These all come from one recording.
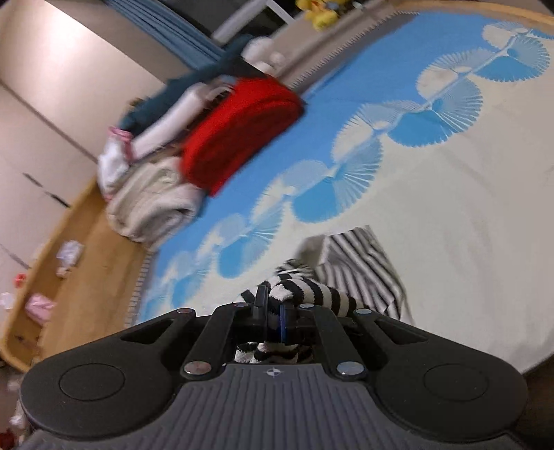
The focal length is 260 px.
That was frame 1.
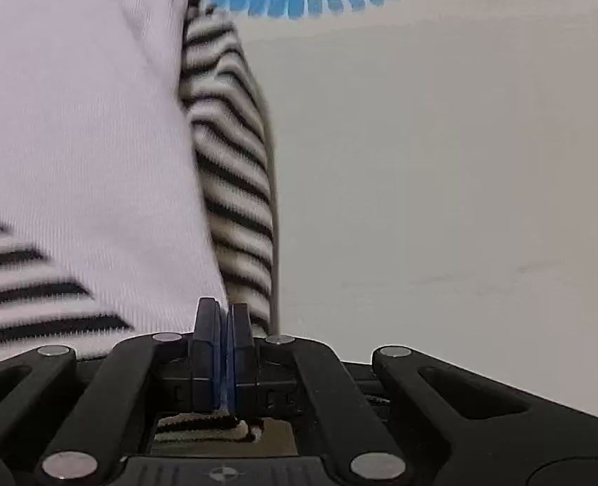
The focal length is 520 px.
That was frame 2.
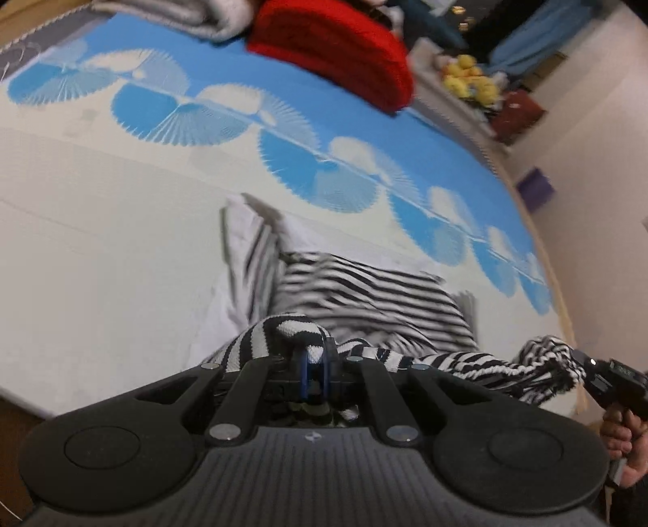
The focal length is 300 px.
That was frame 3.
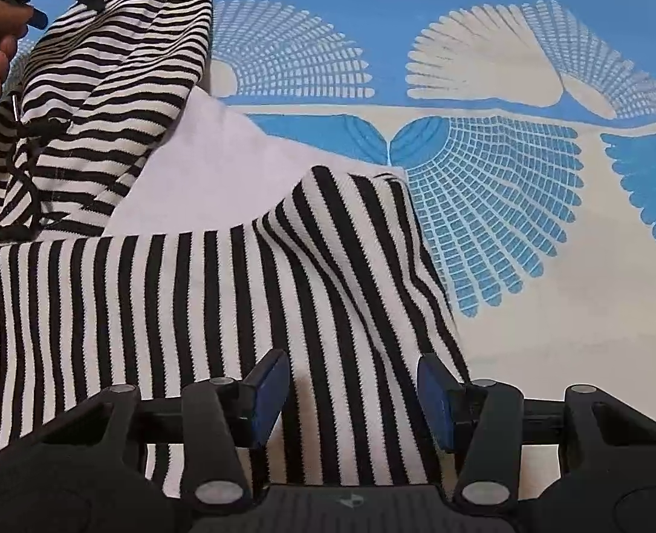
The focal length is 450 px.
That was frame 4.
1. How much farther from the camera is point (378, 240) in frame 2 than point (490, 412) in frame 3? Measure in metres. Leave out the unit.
0.193
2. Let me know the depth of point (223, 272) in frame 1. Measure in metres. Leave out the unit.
0.730
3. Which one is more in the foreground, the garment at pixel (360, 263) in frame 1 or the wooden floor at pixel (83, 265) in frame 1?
garment
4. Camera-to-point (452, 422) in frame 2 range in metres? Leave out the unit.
0.070
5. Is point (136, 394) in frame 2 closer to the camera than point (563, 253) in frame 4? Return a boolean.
True
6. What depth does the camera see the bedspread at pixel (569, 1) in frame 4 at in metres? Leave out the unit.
0.375
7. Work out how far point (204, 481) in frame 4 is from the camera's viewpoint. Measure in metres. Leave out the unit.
0.062
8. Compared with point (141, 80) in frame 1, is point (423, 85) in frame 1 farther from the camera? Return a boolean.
False
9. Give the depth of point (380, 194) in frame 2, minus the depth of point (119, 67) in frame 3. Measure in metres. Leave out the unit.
-0.157
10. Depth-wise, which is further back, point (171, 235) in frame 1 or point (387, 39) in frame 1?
point (171, 235) in frame 1
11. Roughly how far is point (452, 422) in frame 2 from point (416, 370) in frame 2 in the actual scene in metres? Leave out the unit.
0.020
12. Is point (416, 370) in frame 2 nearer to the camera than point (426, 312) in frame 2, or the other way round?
point (416, 370) in frame 2
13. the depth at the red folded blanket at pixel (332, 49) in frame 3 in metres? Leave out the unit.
0.715
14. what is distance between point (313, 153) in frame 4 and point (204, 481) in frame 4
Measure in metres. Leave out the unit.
0.239
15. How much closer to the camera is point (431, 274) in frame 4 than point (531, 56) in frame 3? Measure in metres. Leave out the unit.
1.073
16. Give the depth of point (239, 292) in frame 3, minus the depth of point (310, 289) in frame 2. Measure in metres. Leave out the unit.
0.108
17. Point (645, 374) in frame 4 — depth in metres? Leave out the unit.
0.206
